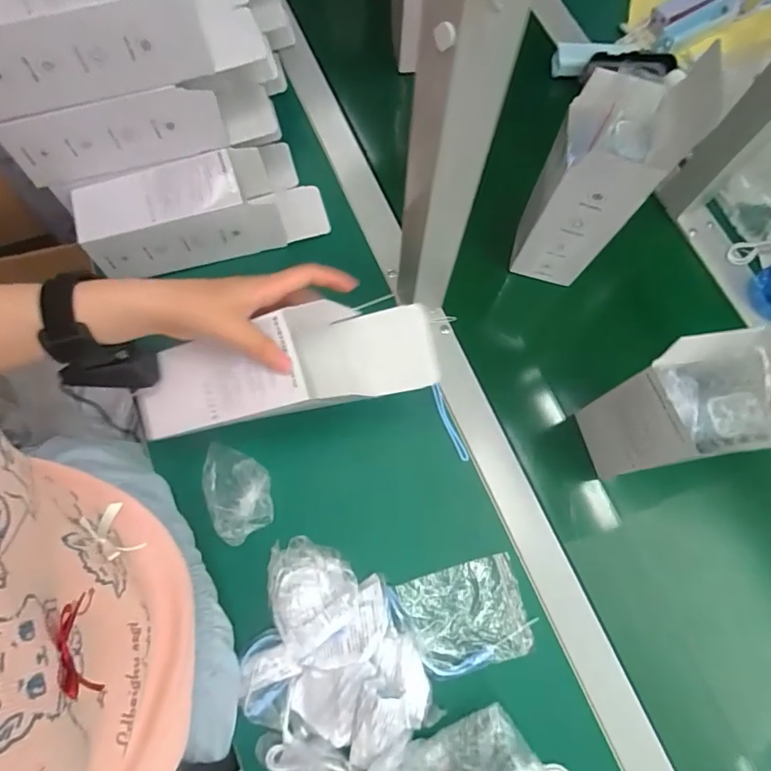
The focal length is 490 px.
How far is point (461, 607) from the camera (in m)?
0.437
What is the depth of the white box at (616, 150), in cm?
46.1
